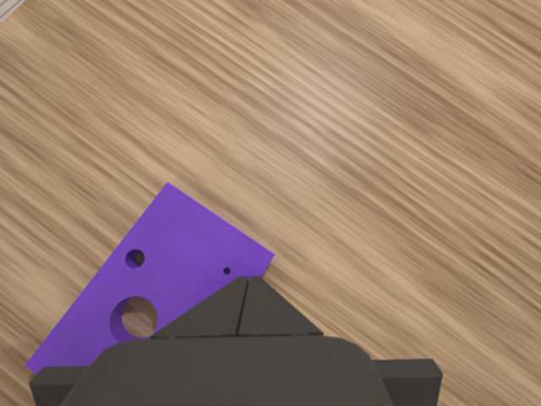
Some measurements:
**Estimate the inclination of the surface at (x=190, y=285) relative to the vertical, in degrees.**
90°

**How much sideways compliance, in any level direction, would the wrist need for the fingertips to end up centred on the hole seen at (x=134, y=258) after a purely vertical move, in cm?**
7.7 cm

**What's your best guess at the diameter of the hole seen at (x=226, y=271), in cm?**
0.5 cm

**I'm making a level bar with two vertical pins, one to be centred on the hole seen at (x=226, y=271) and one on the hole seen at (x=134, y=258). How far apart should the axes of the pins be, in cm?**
6.1 cm

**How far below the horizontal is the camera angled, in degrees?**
79°

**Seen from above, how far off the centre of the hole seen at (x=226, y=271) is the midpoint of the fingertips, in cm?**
1.6 cm

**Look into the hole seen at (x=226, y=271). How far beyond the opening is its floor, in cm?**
0.7 cm

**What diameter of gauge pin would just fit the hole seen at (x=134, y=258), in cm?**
1.3 cm

